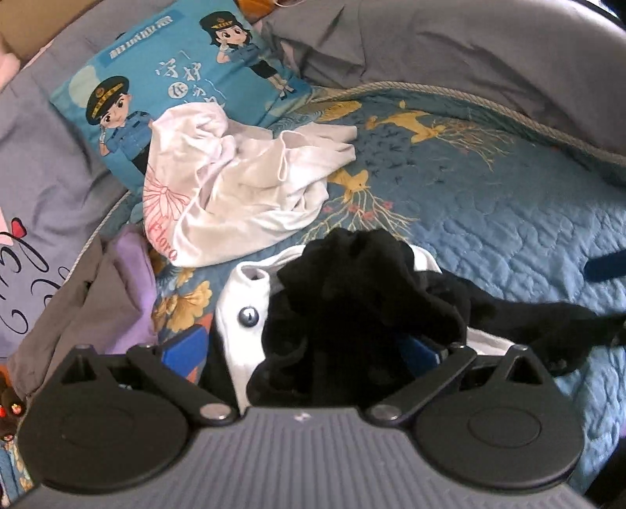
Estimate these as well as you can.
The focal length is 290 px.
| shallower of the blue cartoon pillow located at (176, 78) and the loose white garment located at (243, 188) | The loose white garment. |
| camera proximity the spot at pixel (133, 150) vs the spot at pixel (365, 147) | The spot at pixel (365, 147). |
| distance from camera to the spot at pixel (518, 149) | 24.6 cm. |
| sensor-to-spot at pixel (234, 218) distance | 29.8 cm. |
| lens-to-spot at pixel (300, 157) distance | 28.4 cm. |
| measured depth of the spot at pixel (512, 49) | 20.2 cm. |
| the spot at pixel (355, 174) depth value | 31.0 cm. |
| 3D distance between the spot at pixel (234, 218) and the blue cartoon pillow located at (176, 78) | 31.5 cm. |
